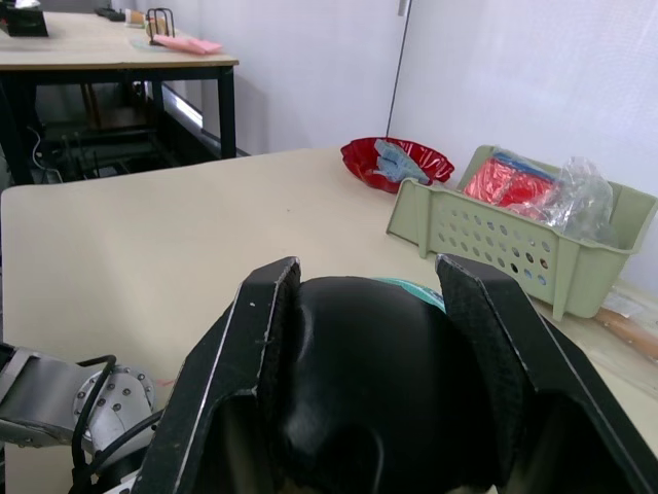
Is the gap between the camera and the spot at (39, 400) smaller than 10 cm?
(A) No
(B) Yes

(A) No

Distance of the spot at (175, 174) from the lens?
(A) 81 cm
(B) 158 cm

(A) 81 cm

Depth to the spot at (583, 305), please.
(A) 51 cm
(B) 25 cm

(A) 51 cm

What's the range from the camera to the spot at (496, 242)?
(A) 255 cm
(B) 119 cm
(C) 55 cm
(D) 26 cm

(C) 55 cm

